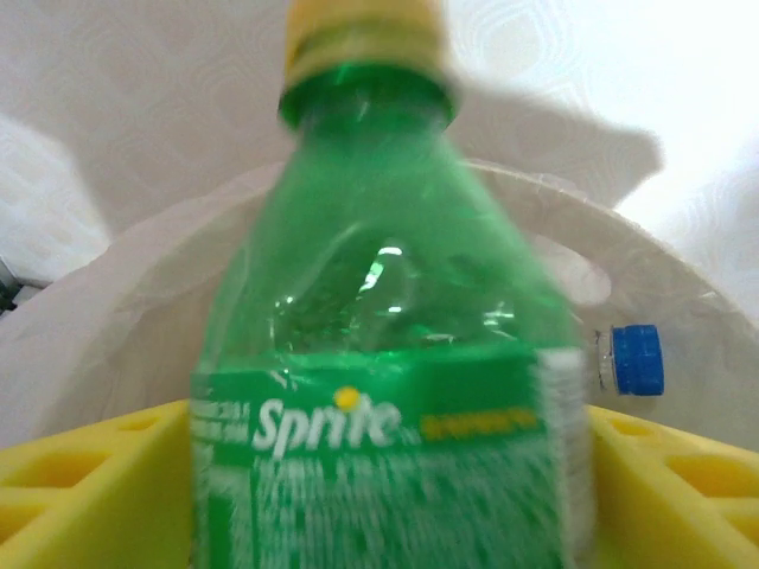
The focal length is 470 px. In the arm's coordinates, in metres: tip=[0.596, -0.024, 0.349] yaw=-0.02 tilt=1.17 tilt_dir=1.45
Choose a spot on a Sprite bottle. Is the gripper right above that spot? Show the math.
Sprite bottle: pixel (386, 391)
Spot straight below the gripper: (382, 427)
Offset right in the image ≈ -0.007 m
Offset up in the image ≈ -0.006 m (measured parallel to the ground, though from here the point appears above the landing spot)
Image right, in the arm's axes = (cos(yaw), sin(yaw)) = (cos(-0.02), sin(-0.02)) = (1.000, -0.020)
Image up, in the arm's axes = (-sin(yaw), cos(yaw)) = (0.020, 1.000)
Move = offset right × image right + offset up × image up = -0.007 × (1.000, -0.020) + (-0.006) × (0.020, 1.000) = (-0.007, -0.006) m
Goal = tip + move = (0.596, -0.024) + (-0.007, -0.006) = (0.589, -0.030) m
Distance to move = √((-0.007)² + (-0.006)²) = 0.009 m
Lined up (within 0.02 m)? 0.009 < 0.02, so yes
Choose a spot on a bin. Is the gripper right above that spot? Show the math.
Bin: pixel (670, 279)
Spot straight below the gripper: (382, 427)
Offset right in the image ≈ 0.139 m
Offset up in the image ≈ 0.093 m
Image right, in the arm's axes = (cos(yaw), sin(yaw)) = (cos(-0.02), sin(-0.02)) = (1.000, -0.020)
Image up, in the arm's axes = (-sin(yaw), cos(yaw)) = (0.020, 1.000)
Move = offset right × image right + offset up × image up = 0.139 × (1.000, -0.020) + 0.093 × (0.020, 1.000) = (0.141, 0.090) m
Goal = tip + move = (0.596, -0.024) + (0.141, 0.090) = (0.737, 0.066) m
Distance to move = √(0.141² + 0.090²) = 0.167 m
Lined up (within 0.02 m)? 0.167 ≥ 0.02, so no
